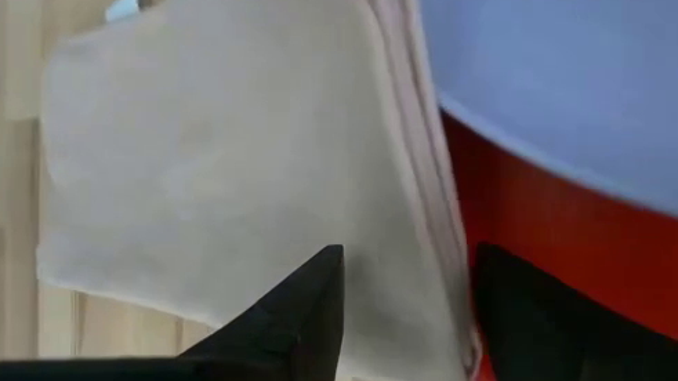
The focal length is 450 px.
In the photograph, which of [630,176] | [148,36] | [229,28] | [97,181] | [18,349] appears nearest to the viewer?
[630,176]

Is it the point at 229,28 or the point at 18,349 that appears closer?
the point at 229,28

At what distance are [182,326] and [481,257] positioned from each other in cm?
15.2

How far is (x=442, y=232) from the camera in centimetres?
11.1

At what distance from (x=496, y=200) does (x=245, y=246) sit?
0.088 m

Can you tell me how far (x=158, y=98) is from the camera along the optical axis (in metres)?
0.183

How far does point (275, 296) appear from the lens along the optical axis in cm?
7.7

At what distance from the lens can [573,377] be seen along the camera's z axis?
0.196ft

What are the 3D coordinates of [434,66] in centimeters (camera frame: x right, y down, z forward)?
(2.3, -3.0, 10.6)

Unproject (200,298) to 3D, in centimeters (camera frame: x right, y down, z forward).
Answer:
(-5.3, 4.1, 17.4)

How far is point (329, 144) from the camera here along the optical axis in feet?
0.444

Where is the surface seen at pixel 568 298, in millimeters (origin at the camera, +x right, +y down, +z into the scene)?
(38, 18, 71)

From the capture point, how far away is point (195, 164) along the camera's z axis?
173 millimetres

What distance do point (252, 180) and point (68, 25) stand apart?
16.9 centimetres

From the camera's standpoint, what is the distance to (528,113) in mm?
95

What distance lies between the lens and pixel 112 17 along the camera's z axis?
206mm

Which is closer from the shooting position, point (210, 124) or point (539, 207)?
point (539, 207)

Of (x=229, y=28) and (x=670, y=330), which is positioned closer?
(x=670, y=330)

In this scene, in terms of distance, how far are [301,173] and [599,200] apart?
85 mm

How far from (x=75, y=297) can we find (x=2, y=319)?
0.094m

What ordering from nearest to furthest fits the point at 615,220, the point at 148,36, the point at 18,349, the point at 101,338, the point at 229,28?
the point at 615,220, the point at 229,28, the point at 148,36, the point at 101,338, the point at 18,349

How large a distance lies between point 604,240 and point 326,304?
2.90 inches

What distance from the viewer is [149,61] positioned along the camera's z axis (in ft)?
0.605
